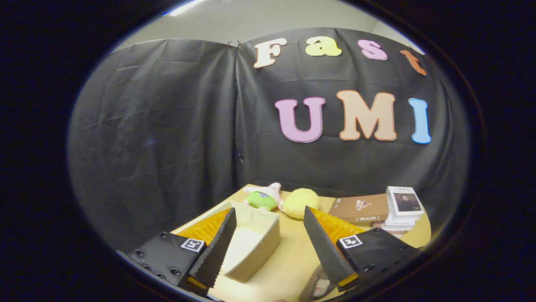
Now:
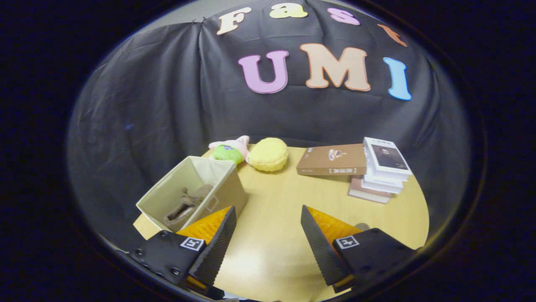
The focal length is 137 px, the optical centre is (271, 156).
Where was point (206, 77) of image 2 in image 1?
[243, 117]
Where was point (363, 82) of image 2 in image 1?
[391, 131]
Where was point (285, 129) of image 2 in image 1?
[316, 179]
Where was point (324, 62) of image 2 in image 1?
[357, 112]
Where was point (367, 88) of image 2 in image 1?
[394, 137]
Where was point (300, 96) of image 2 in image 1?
[332, 147]
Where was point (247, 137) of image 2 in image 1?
[279, 185]
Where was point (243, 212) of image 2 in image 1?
[275, 251]
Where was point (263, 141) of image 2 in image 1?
[297, 192]
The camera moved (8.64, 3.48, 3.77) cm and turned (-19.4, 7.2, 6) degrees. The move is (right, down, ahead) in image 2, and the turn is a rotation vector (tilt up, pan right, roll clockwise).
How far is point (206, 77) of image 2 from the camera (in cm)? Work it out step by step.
Match in image 1: (243, 117)
Lens distortion: too large to triangulate
Depth by eye ≈ 69.8 cm
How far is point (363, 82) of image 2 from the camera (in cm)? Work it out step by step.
Match in image 1: (391, 131)
Lens distortion: too large to triangulate
Depth by eye ≈ 47.8 cm
